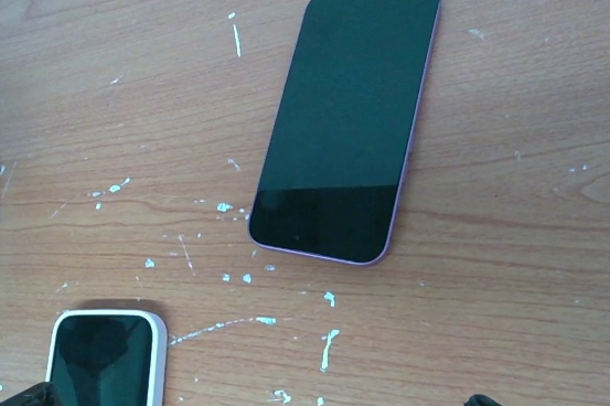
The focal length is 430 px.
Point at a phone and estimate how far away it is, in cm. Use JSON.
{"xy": [329, 190], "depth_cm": 21.1}
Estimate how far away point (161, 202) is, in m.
0.261
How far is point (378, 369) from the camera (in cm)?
19.5
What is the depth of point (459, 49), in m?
0.208
